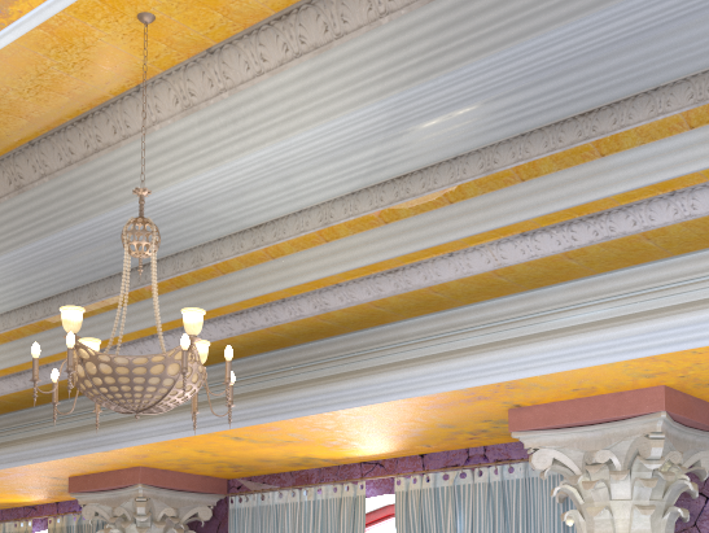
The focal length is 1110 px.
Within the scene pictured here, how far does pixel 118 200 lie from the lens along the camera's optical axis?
23.4 feet

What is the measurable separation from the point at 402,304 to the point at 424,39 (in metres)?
1.79

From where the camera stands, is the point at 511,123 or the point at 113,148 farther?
the point at 113,148

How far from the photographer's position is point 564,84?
221 inches

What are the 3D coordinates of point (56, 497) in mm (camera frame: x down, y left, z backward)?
(2417, 3183, -11506)

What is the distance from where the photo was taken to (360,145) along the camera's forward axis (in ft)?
20.7

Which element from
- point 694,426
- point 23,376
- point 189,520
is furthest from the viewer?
point 189,520

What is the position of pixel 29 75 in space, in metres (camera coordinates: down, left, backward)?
(-1.06, 1.86, -6.62)

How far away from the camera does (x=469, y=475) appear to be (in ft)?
27.6

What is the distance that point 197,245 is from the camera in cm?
727

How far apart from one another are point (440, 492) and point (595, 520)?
1916 mm

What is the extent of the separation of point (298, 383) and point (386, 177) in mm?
1757

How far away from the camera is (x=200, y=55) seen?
6.41 m

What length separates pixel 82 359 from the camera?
5214 mm

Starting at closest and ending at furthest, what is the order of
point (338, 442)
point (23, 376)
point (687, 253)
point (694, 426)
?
point (687, 253), point (694, 426), point (338, 442), point (23, 376)

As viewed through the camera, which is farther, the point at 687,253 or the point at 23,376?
the point at 23,376

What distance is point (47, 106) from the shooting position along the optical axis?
6970mm

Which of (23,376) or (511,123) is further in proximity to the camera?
(23,376)

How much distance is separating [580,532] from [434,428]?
1337 millimetres

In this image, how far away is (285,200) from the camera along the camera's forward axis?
6.75 m

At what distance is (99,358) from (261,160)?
1.82 m

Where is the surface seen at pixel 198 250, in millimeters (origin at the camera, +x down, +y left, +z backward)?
(-90, 996, -7247)

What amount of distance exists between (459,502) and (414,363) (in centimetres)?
206
